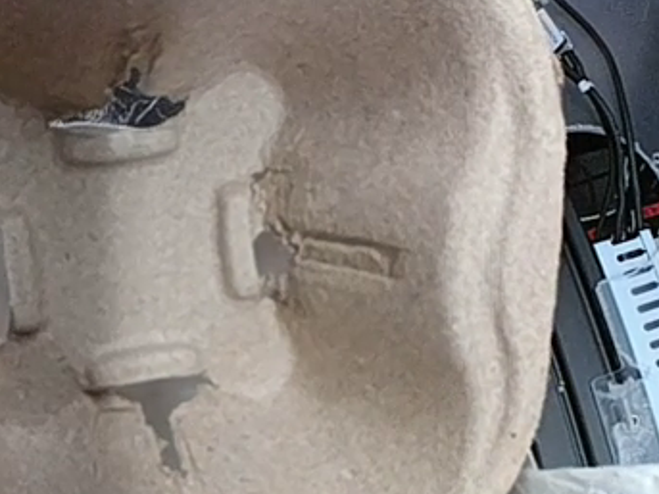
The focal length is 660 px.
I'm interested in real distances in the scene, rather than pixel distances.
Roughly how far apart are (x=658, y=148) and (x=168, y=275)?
37.6 centimetres

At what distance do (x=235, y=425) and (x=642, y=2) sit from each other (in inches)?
18.17

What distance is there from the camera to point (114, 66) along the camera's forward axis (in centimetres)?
8.4

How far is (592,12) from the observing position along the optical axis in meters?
0.432

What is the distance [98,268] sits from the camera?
0.100m

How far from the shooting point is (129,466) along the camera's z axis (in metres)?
0.094

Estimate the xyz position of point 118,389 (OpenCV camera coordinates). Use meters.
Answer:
(-0.034, 0.023, 0.102)

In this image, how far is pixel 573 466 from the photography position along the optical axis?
0.327 metres

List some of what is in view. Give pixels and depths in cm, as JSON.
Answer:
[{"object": "pulp cup carrier", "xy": [139, 231], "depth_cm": 10.2}]

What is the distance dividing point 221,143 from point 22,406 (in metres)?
0.053

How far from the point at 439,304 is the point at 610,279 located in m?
0.311

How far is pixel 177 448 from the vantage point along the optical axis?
99 millimetres

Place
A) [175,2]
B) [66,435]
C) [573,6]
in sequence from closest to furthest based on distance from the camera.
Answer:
1. [175,2]
2. [66,435]
3. [573,6]

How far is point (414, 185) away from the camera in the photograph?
0.091 metres

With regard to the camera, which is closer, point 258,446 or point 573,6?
point 258,446

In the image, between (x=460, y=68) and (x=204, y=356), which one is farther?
(x=204, y=356)

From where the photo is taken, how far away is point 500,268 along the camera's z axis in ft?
0.282

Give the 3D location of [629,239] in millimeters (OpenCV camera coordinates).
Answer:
(180, -6, 369)
